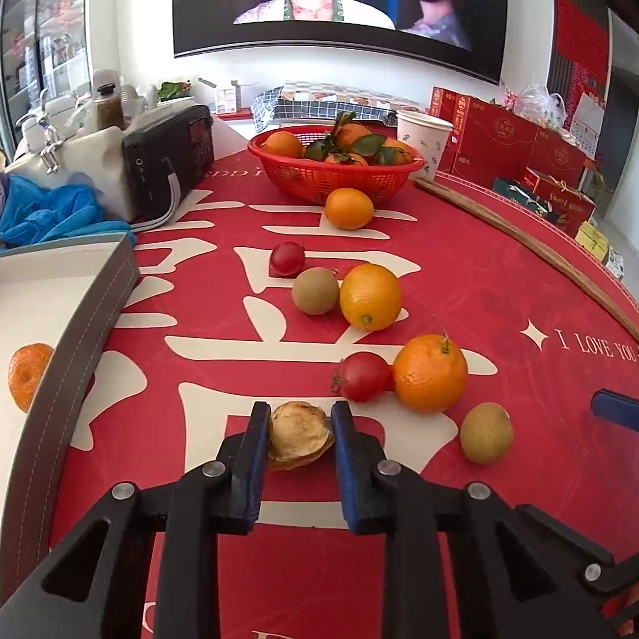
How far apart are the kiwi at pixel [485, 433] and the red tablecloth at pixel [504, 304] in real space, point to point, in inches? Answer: 4.9 in.
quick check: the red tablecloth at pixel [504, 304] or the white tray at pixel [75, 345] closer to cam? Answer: The white tray.
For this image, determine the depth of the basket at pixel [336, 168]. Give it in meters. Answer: 0.196 m.
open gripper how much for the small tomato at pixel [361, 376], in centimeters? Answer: 2.6 cm.
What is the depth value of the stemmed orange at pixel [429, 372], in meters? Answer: 0.113 m.
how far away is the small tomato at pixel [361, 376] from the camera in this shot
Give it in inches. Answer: 4.8 in.
